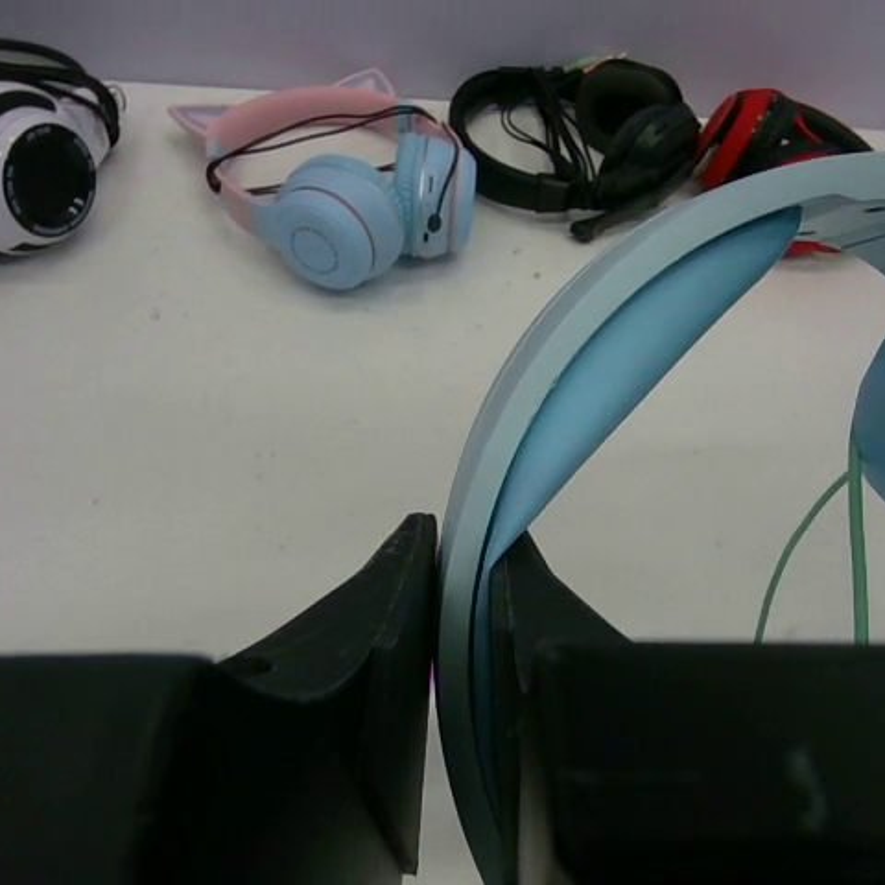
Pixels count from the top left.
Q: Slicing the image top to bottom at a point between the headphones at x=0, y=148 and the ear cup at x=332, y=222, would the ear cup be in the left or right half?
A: right
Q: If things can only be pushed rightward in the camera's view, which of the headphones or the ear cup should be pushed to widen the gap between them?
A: the ear cup
